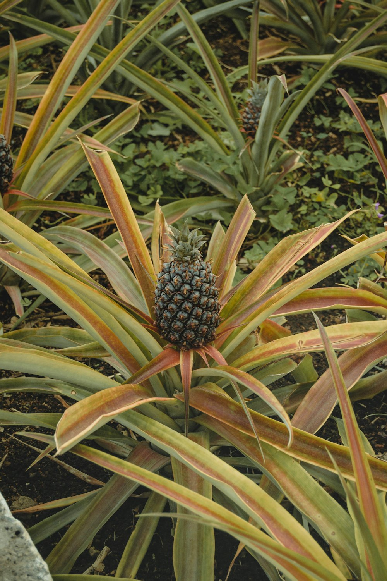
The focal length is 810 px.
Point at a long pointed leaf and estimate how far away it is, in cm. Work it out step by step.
Location: (125, 223)
Edge pixels: (87, 147), (153, 315)
Span in pixels = sqrt((153 - 87)**2 + (315 - 147)**2) = 180 px
Actual span ~ 31.9 cm
Distance = focal length * actual span / span in pixels = 810 * 31.9 / 180 = 143.6 cm
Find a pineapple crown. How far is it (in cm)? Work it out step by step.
Location: (185, 243)
Edge pixels: (184, 222), (191, 261)
Span in pixels = sqrt((191 - 184)**2 + (261 - 222)**2) = 40 px
Actual span ~ 6.5 cm
Distance = focal length * actual span / span in pixels = 810 * 6.5 / 40 = 131.6 cm
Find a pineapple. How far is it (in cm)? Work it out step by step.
Location: (186, 294)
Edge pixels: (184, 224), (189, 348)
Span in pixels = sqrt((189 - 184)**2 + (348 - 224)**2) = 124 px
Actual span ~ 20.3 cm
Distance = focal length * actual span / span in pixels = 810 * 20.3 / 124 = 132.6 cm
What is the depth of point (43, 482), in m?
1.586
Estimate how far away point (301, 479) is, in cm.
125.6
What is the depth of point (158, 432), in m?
1.264
